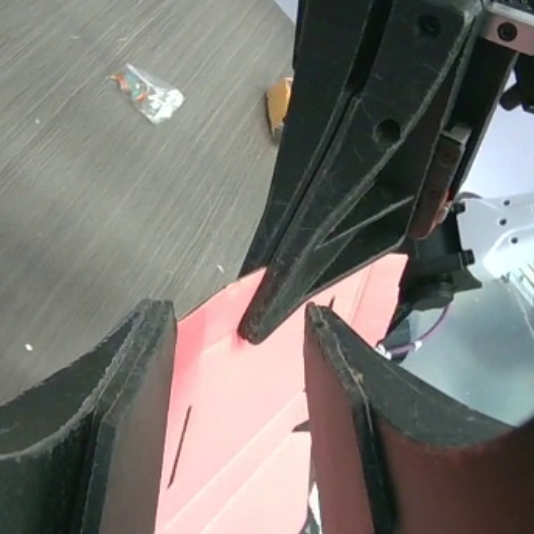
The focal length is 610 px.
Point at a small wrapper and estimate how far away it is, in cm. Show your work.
Location: (151, 93)
Endpoints: (124, 66), (172, 113)
Apparent span = √((172 − 124)² + (113 − 66)²) = 67 px
Actual span ≈ 5.8 cm
Depth = focal length × actual span ÷ apparent span = 610 × 5.8 ÷ 67 = 52.8 cm
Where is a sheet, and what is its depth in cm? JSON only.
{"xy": [235, 450], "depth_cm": 24.9}
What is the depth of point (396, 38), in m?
0.18
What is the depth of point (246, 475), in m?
0.27
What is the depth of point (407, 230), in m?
0.24
